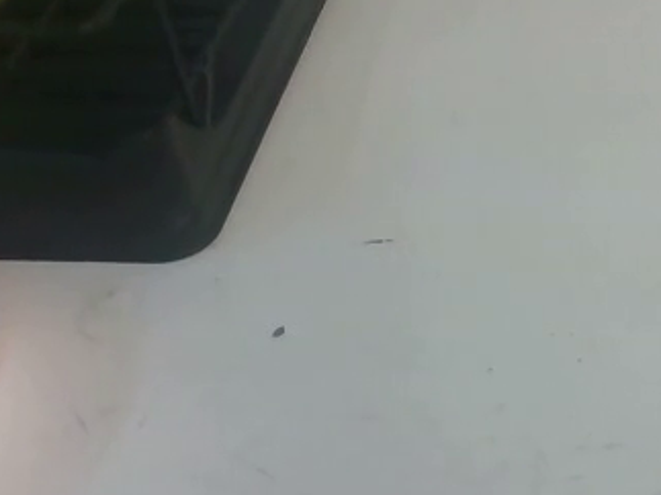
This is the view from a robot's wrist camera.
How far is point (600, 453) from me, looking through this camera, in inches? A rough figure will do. 12 inches
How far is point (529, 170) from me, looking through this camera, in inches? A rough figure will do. 16 inches
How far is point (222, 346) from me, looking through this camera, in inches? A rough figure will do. 14 inches
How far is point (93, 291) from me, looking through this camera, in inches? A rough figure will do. 15 inches
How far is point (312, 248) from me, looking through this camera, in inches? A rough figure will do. 15 inches
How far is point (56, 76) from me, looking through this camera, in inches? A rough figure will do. 16 inches
